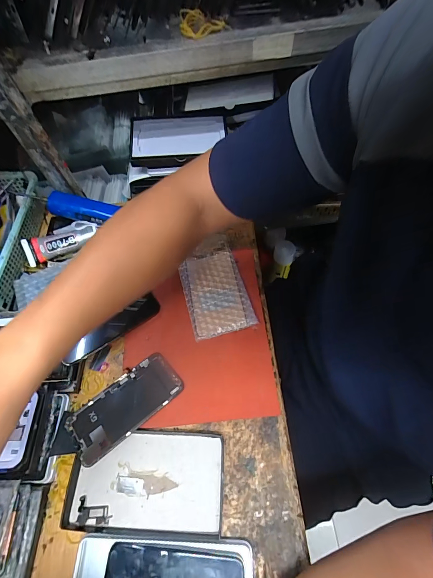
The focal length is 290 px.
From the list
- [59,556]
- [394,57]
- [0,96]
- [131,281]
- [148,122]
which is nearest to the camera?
[394,57]

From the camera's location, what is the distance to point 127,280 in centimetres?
27.3

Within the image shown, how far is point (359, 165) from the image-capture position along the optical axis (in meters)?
0.228

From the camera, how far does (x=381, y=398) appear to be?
0.348 metres

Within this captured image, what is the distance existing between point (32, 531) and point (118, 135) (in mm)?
769

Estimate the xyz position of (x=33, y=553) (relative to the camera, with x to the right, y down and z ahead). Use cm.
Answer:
(-20.2, 29.2, 32.5)

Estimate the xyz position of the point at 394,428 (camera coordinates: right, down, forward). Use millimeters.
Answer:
(204, 159, 336)

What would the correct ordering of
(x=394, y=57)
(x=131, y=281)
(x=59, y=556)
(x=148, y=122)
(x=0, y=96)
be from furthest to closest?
(x=148, y=122), (x=0, y=96), (x=59, y=556), (x=131, y=281), (x=394, y=57)

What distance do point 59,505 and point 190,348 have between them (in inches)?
9.17

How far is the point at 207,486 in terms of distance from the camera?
1.101ft

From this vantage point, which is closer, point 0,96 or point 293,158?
point 293,158

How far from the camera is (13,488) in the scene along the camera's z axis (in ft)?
1.024

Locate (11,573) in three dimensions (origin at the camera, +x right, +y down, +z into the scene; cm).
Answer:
(-20.4, 28.3, 29.3)

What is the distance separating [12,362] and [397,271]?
336 mm

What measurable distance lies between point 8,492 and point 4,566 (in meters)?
0.064

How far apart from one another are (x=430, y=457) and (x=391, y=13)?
37.1 centimetres

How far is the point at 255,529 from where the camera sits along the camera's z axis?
315 millimetres

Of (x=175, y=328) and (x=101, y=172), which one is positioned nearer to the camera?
(x=175, y=328)

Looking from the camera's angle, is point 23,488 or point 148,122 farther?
point 148,122

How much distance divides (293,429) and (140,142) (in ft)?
1.870

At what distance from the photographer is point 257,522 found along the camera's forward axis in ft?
1.044

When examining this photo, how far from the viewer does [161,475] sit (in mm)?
345

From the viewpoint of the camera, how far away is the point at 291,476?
1.096ft
